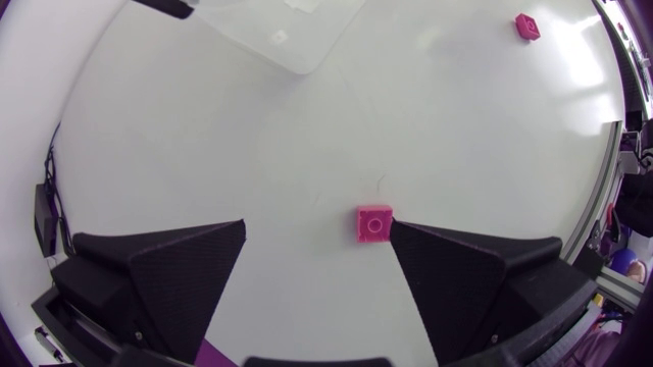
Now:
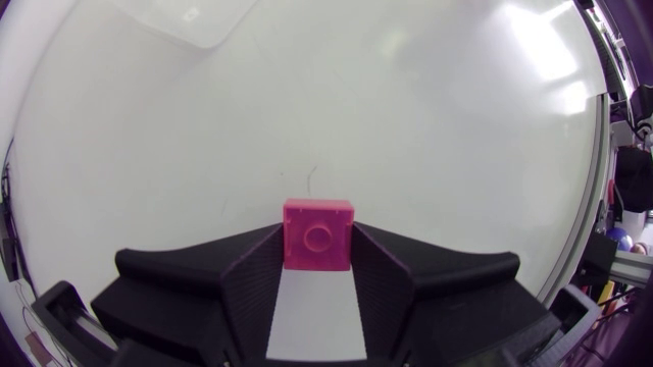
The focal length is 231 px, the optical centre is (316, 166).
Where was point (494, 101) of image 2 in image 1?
[513, 133]
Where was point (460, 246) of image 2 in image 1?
hidden
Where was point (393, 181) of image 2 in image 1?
[434, 190]
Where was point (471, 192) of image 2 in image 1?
[487, 201]
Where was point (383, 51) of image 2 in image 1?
[436, 92]
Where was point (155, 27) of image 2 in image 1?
[243, 43]
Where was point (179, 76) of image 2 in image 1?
[276, 95]
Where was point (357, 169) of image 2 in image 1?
[412, 180]
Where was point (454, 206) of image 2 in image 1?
[473, 210]
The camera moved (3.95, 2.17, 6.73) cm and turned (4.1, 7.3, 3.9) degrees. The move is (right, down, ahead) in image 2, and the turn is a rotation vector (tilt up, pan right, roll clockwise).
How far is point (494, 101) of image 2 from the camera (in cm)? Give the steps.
Match in image 1: (513, 133)
Lens distortion: too large to triangulate
Depth ≈ 16.1 cm
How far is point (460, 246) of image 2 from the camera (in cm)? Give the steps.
Match in image 1: hidden, so can't triangulate
Depth ≈ 15.4 cm
